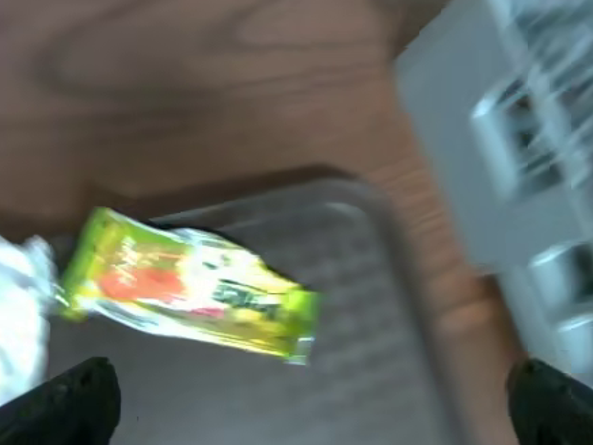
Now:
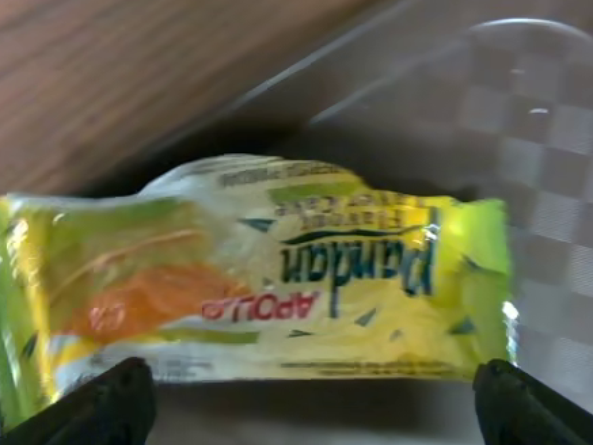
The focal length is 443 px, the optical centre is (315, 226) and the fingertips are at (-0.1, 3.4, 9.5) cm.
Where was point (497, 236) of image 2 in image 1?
[313, 308]
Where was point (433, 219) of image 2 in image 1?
[288, 292]
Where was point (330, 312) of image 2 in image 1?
[228, 317]
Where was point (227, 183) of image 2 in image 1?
[203, 243]
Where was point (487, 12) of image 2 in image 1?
[331, 199]
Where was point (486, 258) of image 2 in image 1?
[305, 316]
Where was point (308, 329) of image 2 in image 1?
[214, 321]
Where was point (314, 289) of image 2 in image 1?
[223, 305]
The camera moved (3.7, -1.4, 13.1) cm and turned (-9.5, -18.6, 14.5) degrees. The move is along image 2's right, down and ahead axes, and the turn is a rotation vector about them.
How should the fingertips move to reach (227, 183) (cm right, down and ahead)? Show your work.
Same point in image 1: (203, 243)
Lens distortion: small
Corrected for the turn = (203, 243) rotated by (9.5, 18.6, -14.5) degrees = (346, 179)
Disparity in x = 346 - 227 = 119 px
Pixels from centre = 346 - 315 = 31 px
Depth = (focal length * move right - pixels from centre * move ahead) / disparity = (443 * 3.7 - 31 * 13.1) / 119 = (1639.1 - 406.1) / 119 = 1233 / 119 = 10.4 cm
Right of the camera = (x - centre x) * depth / focal length = (227 - 315) * 10.4 / 443 = -2.1 cm
Down from the camera = (y - centre y) * depth / focal length = (183 - 226) * 10.4 / 443 = -1.0 cm
Offset = (right, down, depth) - fingertips = (-2.1, -1.0, 10.4) - (-0.1, 3.4, 9.5) = (-2.0, -4.4, 0.9) cm
Between the fingers? no
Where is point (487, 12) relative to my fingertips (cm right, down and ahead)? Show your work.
Same point in image 1: (331, 199)
Lens distortion: small
Corrected for the turn = (331, 199) rotated by (9.5, 18.6, -14.5) degrees = (465, 97)
Disparity in y = 97 - 12 = 85 px
Pixels from centre = 97 - 226 = -129 px
Depth = (focal length * move down - pixels from centre * move ahead) / disparity = (443 * (-1.4) - (-129) * 13.1) / 85 = (-620.2 - (-1689.9)) / 85 = 1069.7 / 85 = 12.6 cm
Right of the camera ~ 5.0 cm
Down from the camera ~ -6.2 cm
Offset = (right, down, depth) - fingertips = (5.0, -6.2, 12.6) - (-0.1, 3.4, 9.5) = (5.1, -9.6, 3.1) cm
Between the fingers? no
